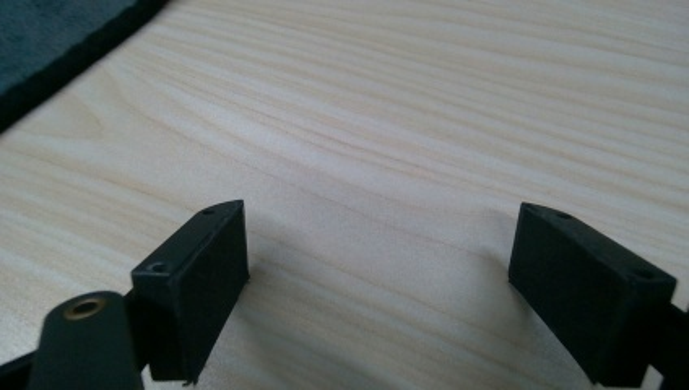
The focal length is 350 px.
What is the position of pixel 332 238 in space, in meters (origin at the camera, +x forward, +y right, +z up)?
(0.109, -0.004, -0.013)

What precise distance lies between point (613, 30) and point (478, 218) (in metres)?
0.12

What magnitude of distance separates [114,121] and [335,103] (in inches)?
3.31

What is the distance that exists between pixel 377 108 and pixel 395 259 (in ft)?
0.20

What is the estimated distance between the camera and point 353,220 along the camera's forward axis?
0.11 metres

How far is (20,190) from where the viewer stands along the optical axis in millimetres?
118

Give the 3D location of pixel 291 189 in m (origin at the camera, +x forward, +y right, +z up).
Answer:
(0.118, -0.017, 0.002)

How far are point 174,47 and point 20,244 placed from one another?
9.5 cm

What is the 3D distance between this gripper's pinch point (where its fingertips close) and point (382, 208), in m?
0.005

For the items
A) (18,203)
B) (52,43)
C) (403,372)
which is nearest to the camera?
(403,372)

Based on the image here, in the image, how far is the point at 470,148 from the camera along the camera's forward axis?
0.413ft

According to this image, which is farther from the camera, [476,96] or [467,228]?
[476,96]

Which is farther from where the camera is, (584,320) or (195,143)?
(195,143)

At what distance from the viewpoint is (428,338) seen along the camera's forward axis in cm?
9.5

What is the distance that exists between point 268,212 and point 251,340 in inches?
1.52

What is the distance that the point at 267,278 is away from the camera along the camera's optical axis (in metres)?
0.10

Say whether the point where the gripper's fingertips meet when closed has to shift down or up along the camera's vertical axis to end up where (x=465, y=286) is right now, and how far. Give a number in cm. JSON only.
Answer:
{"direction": "down", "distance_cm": 2.0}

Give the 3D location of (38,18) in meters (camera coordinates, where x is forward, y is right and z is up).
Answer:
(0.158, -0.137, 0.079)

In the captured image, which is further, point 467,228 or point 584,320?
point 467,228

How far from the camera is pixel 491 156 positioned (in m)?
0.12

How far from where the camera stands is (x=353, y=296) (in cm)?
10.1

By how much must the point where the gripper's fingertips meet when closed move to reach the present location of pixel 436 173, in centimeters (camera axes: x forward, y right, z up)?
(0.8, 2.3, 1.4)

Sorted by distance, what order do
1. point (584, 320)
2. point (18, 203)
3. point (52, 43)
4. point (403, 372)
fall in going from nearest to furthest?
point (584, 320) < point (403, 372) < point (18, 203) < point (52, 43)

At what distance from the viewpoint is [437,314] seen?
9.8cm

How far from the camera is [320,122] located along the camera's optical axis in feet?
0.43

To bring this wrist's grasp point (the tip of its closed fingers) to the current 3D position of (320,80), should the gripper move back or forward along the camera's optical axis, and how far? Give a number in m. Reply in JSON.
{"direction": "forward", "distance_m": 0.030}
